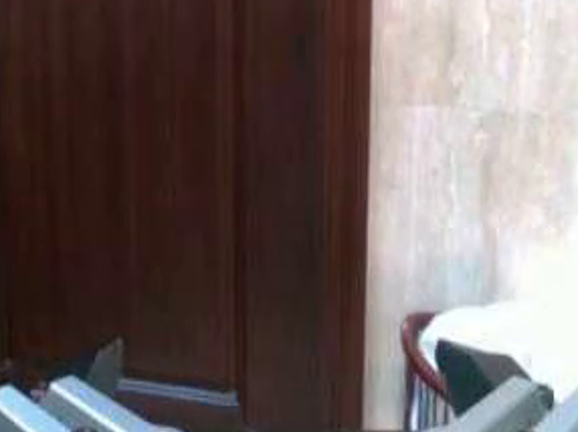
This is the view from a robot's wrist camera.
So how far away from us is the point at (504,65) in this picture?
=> 31.4 inches.
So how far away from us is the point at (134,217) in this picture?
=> 40.7 inches.
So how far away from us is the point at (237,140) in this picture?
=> 38.7 inches.
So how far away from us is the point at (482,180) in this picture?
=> 32.5 inches.
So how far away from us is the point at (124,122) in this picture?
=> 39.6 inches.
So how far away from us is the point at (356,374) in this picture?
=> 35.0 inches.
